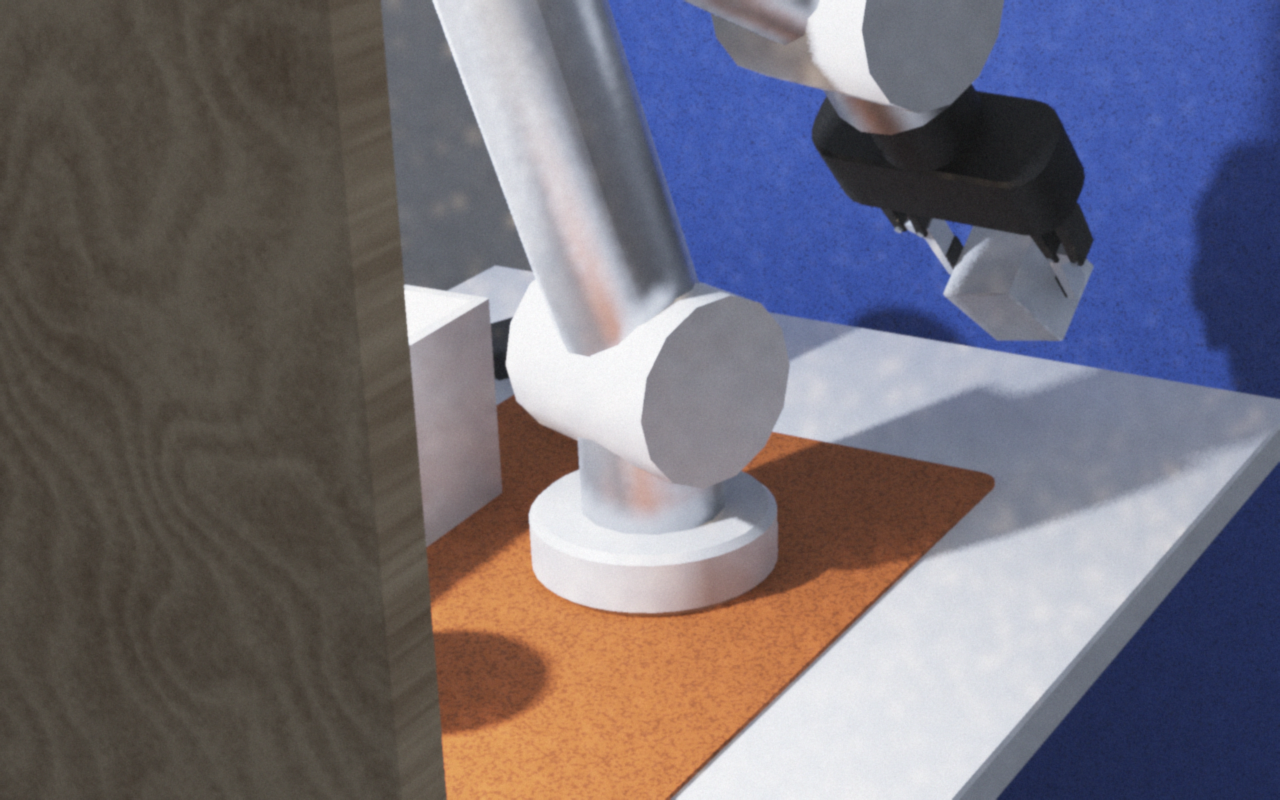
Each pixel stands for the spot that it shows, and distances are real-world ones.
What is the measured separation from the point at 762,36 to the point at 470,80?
15.7 centimetres

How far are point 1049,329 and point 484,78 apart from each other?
44.2 centimetres

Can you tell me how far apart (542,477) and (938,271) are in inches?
17.56

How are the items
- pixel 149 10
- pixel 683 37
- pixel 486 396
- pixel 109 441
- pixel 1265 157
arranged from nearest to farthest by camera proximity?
pixel 149 10 → pixel 109 441 → pixel 486 396 → pixel 1265 157 → pixel 683 37

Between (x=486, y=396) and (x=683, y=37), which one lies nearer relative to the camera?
(x=486, y=396)

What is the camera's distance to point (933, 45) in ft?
3.735

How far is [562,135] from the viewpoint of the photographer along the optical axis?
3.609 ft

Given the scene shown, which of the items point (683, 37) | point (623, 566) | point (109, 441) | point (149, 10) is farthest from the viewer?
point (683, 37)

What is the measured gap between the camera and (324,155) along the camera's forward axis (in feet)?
1.882

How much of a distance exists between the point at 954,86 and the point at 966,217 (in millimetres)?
142

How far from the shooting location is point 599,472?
121.3cm

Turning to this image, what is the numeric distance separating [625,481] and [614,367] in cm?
7.2

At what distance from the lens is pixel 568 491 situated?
1269 mm

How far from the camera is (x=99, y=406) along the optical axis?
0.650 metres

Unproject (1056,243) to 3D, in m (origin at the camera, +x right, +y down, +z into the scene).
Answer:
(0.237, -0.089, 1.326)

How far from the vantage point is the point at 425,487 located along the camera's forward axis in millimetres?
1281

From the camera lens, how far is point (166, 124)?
598 mm

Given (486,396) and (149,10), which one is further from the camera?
(486,396)

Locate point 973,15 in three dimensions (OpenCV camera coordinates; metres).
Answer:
(0.165, -0.190, 1.151)

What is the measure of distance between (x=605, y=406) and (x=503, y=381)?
0.359m

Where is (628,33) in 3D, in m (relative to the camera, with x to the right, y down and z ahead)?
(-0.009, -0.277, 1.765)

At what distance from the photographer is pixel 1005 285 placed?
4.478 ft
